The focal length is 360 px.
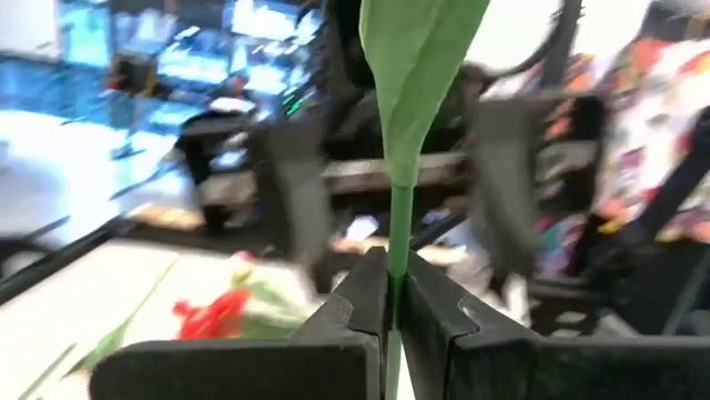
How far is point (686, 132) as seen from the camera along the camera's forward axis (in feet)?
6.38

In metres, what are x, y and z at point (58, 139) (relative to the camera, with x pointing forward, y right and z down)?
(3.579, -3.028, -0.644)

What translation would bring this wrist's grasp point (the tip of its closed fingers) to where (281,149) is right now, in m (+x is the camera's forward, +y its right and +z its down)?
(0.037, -0.042, -0.041)

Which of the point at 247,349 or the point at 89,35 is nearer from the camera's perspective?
the point at 247,349

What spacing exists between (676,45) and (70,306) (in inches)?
113.69

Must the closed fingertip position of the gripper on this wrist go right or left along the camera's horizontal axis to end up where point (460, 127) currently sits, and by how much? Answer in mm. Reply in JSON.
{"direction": "right", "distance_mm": 35}

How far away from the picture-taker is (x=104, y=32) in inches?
137.98

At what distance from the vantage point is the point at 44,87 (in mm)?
3569

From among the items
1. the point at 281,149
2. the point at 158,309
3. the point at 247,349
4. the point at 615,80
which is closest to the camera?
the point at 247,349

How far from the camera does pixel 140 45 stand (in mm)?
3551

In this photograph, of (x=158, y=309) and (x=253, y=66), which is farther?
(x=253, y=66)

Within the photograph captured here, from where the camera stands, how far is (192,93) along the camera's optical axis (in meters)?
3.63

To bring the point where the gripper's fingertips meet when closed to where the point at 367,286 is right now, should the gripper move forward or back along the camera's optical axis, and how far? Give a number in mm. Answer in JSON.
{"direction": "back", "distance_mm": 31}

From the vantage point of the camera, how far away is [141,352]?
3.5cm

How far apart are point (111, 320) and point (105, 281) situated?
0.10 meters

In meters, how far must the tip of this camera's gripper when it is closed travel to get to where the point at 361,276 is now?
0.03

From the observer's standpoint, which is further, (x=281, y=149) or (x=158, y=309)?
(x=158, y=309)

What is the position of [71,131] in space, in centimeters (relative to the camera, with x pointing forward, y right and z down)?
(357.6, -289.1, -72.1)

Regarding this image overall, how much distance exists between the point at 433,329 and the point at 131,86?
428.7cm

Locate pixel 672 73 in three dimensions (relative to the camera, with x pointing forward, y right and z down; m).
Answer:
(2.034, 1.798, -0.740)

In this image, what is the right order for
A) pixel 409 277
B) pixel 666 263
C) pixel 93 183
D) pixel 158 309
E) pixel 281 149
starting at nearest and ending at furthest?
pixel 409 277 < pixel 281 149 < pixel 158 309 < pixel 666 263 < pixel 93 183

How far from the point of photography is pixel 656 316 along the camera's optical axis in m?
2.11

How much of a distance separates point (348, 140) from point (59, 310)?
493 mm

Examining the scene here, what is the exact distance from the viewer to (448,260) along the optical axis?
0.76 meters

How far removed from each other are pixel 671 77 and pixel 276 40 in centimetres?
319.4

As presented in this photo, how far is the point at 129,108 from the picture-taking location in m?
3.59

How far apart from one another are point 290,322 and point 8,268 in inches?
16.04
